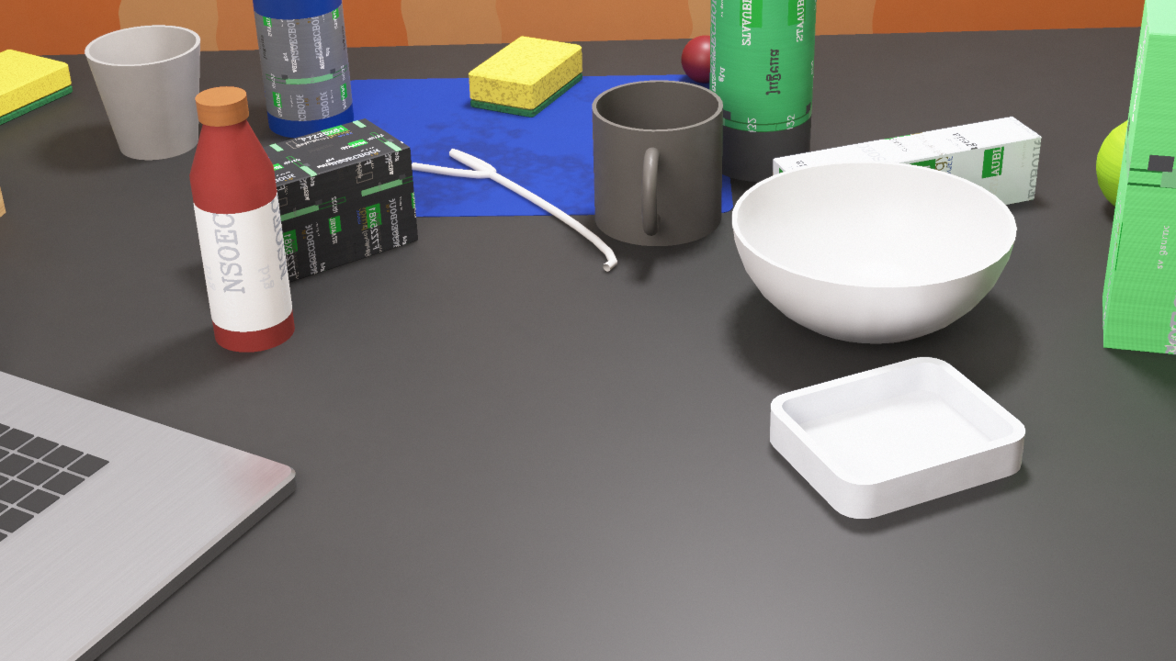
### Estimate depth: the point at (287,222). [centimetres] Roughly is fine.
~113 cm.

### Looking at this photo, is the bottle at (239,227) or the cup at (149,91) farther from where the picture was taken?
The cup.

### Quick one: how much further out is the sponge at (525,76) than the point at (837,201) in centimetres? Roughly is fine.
~23 cm.

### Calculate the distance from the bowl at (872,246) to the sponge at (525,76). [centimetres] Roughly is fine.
~37 cm.

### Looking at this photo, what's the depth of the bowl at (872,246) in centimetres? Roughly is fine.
~114 cm.

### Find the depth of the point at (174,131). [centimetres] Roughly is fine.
~132 cm.

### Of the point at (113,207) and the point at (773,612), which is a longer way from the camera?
The point at (113,207).

